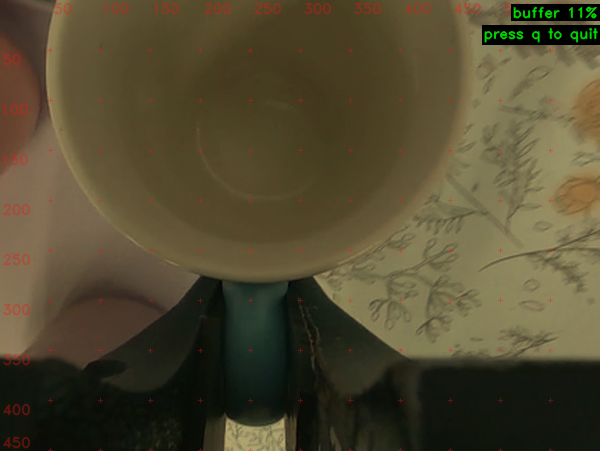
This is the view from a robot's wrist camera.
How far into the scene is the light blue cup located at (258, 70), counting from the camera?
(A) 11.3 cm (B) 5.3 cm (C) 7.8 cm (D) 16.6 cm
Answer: D
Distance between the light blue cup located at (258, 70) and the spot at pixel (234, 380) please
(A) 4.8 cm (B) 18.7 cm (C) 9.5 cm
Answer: C
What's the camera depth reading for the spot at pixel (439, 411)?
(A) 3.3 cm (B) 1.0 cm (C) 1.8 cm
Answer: A
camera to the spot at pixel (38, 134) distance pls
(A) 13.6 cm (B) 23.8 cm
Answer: B
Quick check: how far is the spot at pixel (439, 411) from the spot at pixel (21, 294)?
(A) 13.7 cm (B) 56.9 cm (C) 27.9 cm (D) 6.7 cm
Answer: C
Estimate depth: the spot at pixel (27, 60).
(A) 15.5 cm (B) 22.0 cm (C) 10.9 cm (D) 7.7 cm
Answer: B
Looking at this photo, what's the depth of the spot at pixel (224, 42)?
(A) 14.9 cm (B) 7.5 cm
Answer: A
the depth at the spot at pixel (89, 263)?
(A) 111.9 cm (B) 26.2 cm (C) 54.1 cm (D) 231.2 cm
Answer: B
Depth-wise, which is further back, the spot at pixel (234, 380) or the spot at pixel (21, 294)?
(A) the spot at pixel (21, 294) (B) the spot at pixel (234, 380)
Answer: A
